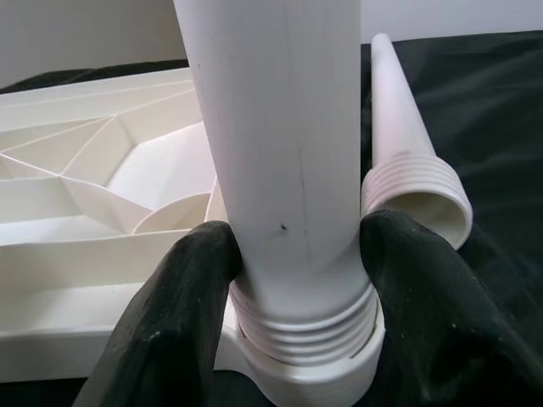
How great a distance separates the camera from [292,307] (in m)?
0.094

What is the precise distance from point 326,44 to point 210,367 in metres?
0.069

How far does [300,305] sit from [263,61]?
6.3 cm

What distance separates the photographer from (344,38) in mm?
69

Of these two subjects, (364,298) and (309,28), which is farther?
(364,298)

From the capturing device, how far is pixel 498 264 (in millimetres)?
165

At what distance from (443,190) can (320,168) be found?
0.343ft

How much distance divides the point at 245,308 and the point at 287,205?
0.140ft

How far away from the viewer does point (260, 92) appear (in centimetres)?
6.7

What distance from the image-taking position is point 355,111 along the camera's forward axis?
78 millimetres

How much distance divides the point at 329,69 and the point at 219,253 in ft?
0.154

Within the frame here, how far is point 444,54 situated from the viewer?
44.8cm

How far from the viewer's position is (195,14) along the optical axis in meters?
0.066

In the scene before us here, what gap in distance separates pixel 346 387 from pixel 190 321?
0.070 m

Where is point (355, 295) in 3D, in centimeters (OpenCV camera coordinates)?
(2.4, 2.8, 9.8)

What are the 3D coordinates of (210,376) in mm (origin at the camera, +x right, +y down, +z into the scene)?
(-13, 37, 72)

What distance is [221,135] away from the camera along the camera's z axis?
0.256 ft

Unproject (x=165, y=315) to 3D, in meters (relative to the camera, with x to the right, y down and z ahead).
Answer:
(-0.019, 0.020, 0.060)

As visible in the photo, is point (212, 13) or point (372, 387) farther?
point (372, 387)

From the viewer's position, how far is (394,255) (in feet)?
0.248

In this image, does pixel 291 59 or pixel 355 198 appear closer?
pixel 291 59
